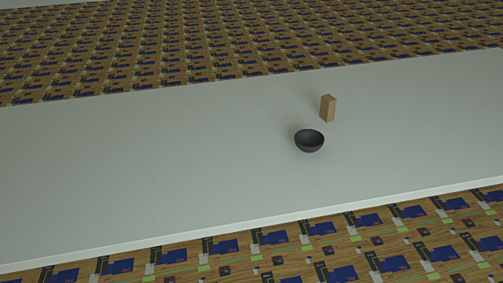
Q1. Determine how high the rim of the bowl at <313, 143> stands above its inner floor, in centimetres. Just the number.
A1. 3

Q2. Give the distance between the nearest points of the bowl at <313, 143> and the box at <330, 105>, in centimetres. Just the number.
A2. 9

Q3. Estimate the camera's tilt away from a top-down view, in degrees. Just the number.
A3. 51

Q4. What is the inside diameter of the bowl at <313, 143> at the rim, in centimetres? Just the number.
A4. 8

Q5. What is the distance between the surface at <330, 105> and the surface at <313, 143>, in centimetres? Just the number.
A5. 13

